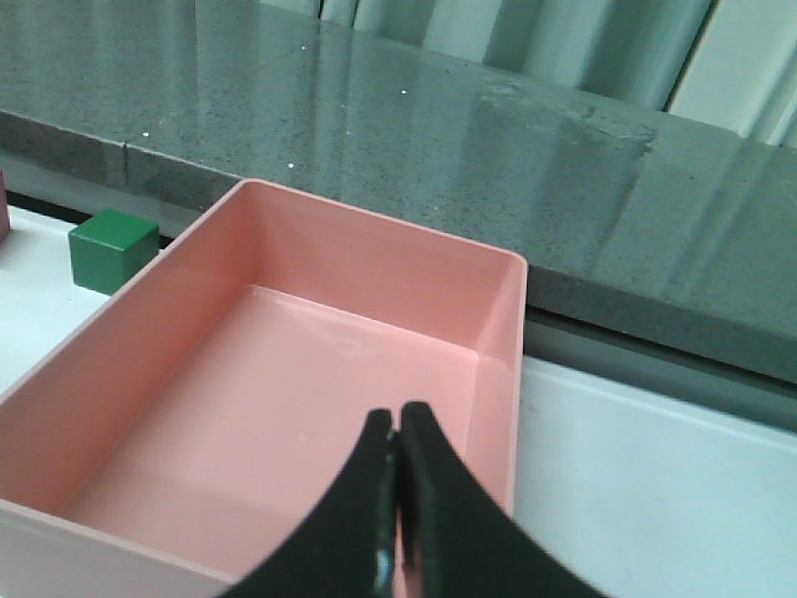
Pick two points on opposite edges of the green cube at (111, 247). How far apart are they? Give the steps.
Real size ~ 6.7 cm
Edge pixels: (99, 290), (122, 213)
Size in pixels = sqrt((122 - 99)**2 + (290 - 213)**2) = 80 px
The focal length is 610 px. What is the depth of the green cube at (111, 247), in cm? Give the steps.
Depth = focal length * real size / size in pixels = 610 * 6.7 / 80 = 51.1 cm
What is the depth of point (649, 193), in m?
0.691
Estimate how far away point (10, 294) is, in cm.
48.5
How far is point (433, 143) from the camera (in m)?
0.681
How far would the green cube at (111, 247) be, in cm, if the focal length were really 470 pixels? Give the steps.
Depth = focal length * real size / size in pixels = 470 * 6.7 / 80 = 39.4 cm
